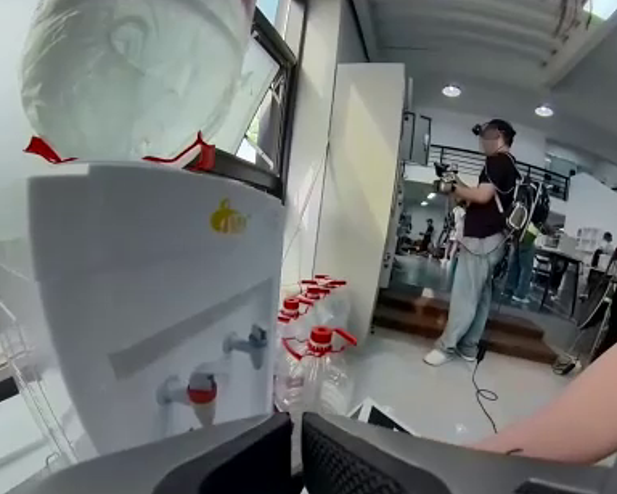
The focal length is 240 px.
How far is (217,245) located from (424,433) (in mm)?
1269

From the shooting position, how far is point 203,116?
0.776ft

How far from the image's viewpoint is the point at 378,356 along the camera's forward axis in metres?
1.540

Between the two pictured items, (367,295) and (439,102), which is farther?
(439,102)

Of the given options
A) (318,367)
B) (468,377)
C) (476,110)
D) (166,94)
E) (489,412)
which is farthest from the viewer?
(476,110)

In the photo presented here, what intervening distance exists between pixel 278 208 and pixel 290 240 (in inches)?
50.37

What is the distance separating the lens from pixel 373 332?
74.92 inches

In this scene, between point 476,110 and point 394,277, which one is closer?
point 394,277

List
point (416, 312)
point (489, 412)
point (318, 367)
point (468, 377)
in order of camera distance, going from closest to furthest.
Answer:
point (318, 367)
point (489, 412)
point (468, 377)
point (416, 312)

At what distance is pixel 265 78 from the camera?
53.78 inches

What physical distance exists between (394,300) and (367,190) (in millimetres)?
1252

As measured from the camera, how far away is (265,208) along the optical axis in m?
0.275

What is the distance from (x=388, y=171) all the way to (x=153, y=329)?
1.442 metres

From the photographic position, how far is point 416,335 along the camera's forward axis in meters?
1.924

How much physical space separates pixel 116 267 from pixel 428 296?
2.629m

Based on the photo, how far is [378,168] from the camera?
138.8 cm

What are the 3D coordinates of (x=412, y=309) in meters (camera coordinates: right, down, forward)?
(0.986, 0.567, 2.150)

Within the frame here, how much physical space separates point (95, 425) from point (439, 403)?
1522 mm

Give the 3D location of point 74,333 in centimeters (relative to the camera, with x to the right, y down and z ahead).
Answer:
(-11.2, 3.7, 8.2)

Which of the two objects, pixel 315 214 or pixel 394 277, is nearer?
pixel 315 214

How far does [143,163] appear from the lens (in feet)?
0.396

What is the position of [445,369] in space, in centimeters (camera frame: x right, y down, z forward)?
(96.7, 80.7, 142.0)

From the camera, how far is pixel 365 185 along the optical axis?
4.663ft
